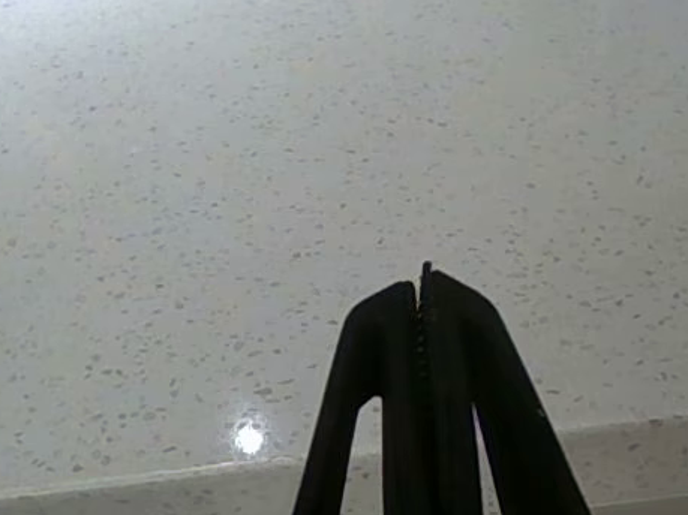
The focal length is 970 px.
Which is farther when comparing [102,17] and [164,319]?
[102,17]

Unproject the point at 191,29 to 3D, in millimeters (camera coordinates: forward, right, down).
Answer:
(564, -87, -129)

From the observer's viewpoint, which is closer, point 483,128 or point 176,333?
point 176,333

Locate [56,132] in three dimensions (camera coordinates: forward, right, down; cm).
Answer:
(48.4, -14.3, -6.1)

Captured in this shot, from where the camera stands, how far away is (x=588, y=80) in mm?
474

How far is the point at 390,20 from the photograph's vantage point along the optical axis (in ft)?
1.788

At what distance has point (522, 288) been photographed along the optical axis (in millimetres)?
359

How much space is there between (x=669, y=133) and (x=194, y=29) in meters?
0.274

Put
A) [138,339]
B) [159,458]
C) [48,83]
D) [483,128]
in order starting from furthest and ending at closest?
[48,83] > [483,128] > [138,339] > [159,458]

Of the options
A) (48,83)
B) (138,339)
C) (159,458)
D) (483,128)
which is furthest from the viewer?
(48,83)

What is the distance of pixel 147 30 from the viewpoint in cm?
56.6

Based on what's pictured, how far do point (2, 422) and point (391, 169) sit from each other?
196 mm

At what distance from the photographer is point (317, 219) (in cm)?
40.5

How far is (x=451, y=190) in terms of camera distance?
0.412 meters

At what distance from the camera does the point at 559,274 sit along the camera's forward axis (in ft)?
1.192

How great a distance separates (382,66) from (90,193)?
0.541 ft

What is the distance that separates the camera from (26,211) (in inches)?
16.95

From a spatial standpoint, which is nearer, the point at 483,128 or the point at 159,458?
the point at 159,458

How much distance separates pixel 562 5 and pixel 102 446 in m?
0.361

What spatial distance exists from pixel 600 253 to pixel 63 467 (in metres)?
0.211

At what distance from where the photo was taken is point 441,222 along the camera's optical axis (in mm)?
395

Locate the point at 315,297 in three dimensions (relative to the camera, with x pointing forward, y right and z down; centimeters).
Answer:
(36.4, -1.1, 1.5)

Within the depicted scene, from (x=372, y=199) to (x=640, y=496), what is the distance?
16.4cm
